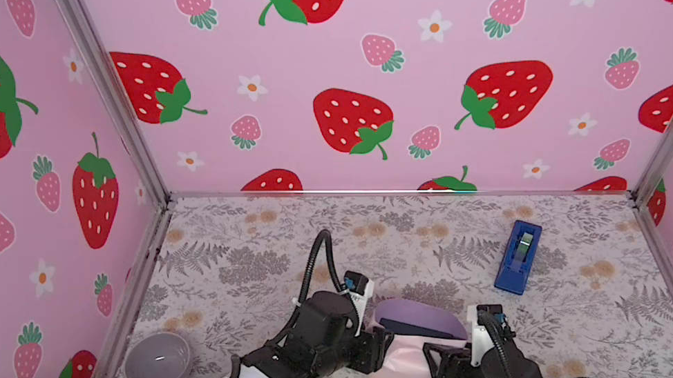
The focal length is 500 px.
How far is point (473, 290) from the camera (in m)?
1.07
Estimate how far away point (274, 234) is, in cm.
116.6
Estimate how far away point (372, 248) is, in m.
1.14
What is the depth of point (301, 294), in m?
0.66
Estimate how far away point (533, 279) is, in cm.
108.6
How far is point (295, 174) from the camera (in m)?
1.24
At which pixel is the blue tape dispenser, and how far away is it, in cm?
(517, 259), 104.5 cm
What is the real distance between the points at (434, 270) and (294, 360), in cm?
50.2
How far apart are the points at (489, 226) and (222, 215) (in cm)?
63.3
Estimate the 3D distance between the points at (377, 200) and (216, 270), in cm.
40.9
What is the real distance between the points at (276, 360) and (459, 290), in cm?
53.0
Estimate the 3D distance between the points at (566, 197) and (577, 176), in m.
0.06
